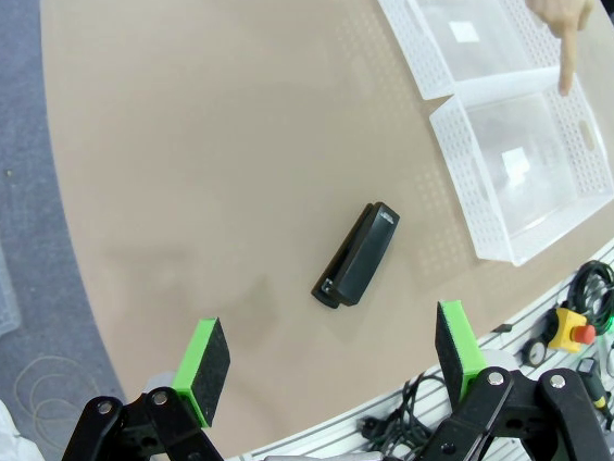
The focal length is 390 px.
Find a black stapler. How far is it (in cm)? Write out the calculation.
Pixel: (347, 276)
Opposite edges: (328, 305), (391, 208)
Span in the image = √((391 − 328)² + (305 − 208)²) = 116 px
Actual span ≈ 12.0 cm
Depth = focal length × actual span ÷ span in the image = 390 × 12.0 ÷ 116 = 40.3 cm
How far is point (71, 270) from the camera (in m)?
1.112
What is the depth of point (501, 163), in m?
0.496
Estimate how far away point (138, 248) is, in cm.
37.0
